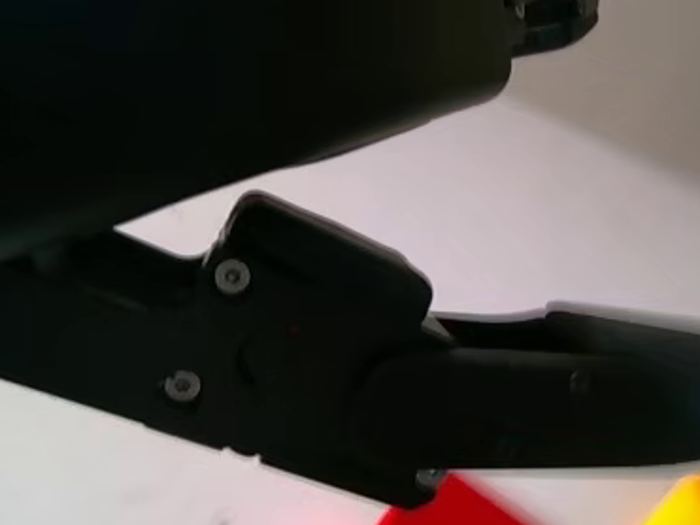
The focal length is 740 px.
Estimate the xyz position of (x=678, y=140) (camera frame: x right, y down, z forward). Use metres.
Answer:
(0.279, -0.104, 0.599)

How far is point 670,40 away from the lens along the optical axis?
21.80 inches

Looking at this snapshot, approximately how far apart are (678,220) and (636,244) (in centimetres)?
8.4

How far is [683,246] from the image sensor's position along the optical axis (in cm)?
47.9

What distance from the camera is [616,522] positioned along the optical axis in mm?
268

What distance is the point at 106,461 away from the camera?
20.7cm

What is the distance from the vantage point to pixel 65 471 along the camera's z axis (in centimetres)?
20.1

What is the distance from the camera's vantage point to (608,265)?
0.41 m

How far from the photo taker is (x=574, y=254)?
0.41 metres

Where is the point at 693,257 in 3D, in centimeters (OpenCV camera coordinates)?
(23.1, -0.3, 47.3)

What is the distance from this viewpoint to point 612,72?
56.7cm

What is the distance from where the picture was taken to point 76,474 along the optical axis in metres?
0.20

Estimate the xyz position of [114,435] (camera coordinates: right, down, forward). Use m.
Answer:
(-0.064, 0.047, 0.213)
